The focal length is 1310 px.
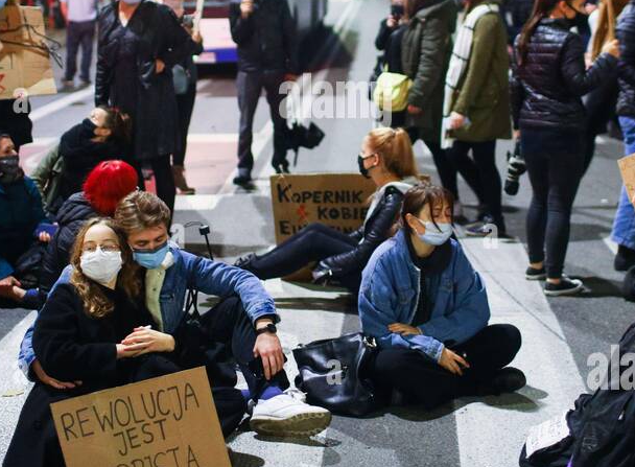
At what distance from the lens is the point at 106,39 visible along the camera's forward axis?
938 centimetres

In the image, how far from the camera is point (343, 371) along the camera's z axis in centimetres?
638

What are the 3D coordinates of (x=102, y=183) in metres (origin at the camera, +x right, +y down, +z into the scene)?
(-1.09, -0.26, 6.67)

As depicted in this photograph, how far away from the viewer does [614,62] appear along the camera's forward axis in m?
7.75

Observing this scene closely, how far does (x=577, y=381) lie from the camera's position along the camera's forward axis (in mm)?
6622

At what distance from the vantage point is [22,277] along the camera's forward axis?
316 inches

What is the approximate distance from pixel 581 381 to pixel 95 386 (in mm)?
2564

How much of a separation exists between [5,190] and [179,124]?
10.4 feet

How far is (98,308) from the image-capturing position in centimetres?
537

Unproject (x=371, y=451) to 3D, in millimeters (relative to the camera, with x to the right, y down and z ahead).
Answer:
(235, 948, 5765)

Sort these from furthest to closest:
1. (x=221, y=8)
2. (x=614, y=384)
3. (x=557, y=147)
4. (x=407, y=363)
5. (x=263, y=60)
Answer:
(x=221, y=8)
(x=263, y=60)
(x=557, y=147)
(x=407, y=363)
(x=614, y=384)

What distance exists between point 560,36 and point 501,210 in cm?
249

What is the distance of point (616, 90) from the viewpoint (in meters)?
9.68

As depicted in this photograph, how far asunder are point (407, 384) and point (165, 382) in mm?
1334

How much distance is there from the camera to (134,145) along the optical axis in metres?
9.26

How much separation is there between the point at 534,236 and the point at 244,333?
2.94m

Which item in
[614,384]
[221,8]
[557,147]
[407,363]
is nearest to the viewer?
[614,384]

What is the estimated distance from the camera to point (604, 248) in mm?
9420

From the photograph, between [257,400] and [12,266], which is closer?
[257,400]

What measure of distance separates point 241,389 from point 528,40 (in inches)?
117

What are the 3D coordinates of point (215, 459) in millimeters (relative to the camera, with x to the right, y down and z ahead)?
(-411, 909, 5364)

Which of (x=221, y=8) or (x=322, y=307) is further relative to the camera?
(x=221, y=8)

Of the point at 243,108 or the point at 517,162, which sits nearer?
the point at 517,162
